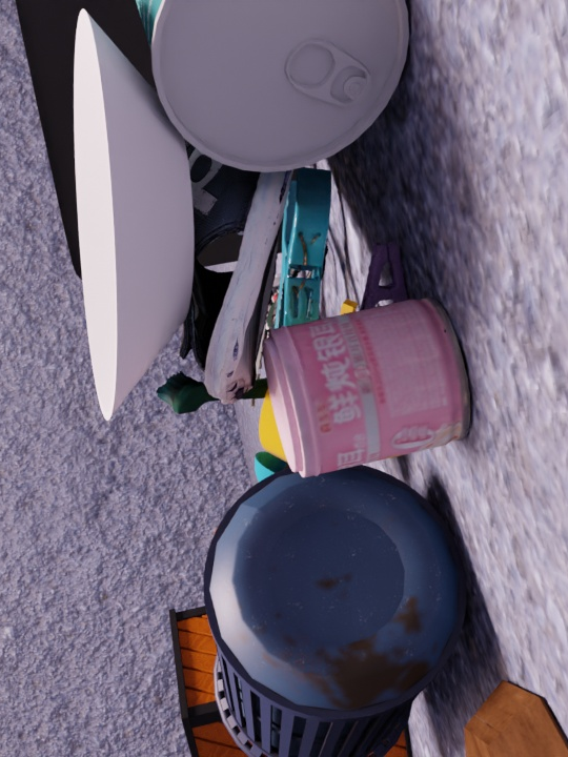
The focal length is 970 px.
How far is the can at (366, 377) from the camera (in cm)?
42.3
